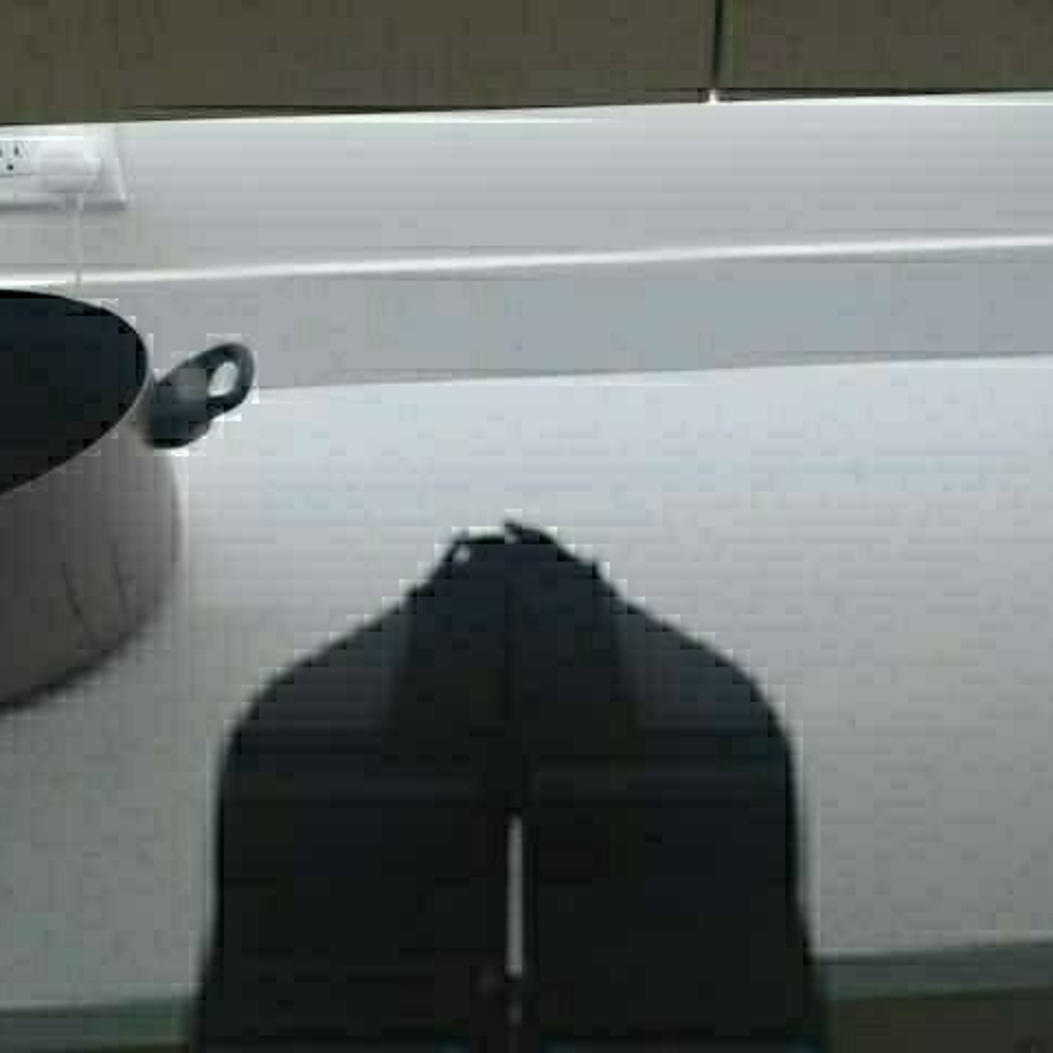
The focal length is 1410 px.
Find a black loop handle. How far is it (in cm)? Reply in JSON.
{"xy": [185, 406], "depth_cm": 74.7}
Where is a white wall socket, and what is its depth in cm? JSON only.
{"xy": [1, 154], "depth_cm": 90.3}
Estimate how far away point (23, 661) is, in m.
0.68
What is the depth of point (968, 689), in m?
0.72
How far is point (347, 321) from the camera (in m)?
0.96
